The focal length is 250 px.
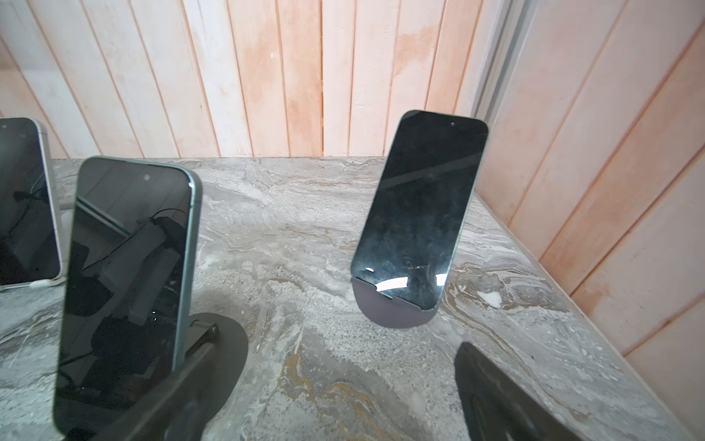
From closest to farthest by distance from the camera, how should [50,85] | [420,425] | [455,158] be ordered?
1. [420,425]
2. [455,158]
3. [50,85]

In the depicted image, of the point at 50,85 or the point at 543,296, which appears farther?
the point at 50,85

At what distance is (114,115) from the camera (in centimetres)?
44.2

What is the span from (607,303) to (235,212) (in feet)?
1.482

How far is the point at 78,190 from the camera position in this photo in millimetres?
135

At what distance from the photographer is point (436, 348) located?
20.5 cm

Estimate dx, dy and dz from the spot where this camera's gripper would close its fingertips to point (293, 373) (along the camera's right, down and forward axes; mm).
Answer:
(-30, 64, 95)

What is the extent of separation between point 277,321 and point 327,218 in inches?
5.87

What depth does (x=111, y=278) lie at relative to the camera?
0.133m

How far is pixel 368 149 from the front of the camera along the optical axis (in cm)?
48.8

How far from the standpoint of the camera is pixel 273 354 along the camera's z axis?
20.0 cm

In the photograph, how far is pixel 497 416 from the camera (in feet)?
0.237

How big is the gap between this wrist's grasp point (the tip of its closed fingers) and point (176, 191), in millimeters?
108

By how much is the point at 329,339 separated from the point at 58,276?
274 millimetres

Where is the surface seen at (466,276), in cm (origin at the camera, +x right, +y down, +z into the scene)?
(14.0, 6.1, 26.3)

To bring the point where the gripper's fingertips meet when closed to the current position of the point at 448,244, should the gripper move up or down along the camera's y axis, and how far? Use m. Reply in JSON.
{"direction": "up", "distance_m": 0.030}

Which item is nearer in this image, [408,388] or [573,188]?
[408,388]

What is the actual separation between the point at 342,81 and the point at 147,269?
15.56 inches

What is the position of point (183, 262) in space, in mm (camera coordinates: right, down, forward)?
(-79, 23, 129)

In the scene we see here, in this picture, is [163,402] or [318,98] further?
[318,98]

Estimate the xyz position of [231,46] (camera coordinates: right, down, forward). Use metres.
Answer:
(-0.163, -0.251, 0.392)

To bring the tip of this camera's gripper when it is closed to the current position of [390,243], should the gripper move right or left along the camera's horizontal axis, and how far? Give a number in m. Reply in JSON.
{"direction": "right", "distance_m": 0.045}

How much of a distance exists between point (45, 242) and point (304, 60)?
0.388m

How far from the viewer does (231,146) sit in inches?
18.80

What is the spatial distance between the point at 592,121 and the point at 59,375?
50.1 centimetres

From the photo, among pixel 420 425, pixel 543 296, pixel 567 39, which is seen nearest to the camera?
pixel 420 425

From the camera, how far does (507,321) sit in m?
0.224
